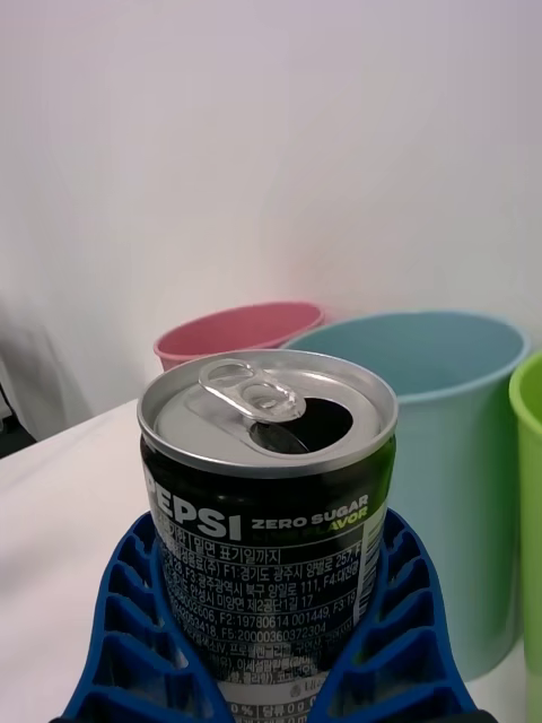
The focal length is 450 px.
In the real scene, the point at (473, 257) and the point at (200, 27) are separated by 36.5 cm, point to point.
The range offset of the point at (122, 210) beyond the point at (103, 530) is 17.3 cm.
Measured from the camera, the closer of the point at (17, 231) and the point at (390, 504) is the point at (390, 504).
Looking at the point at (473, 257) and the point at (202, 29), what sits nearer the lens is the point at (473, 257).
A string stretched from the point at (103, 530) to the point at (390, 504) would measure 42.0 cm.
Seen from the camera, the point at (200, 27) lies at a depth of 44.9 cm.
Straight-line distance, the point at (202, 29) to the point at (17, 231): 96.3 cm.
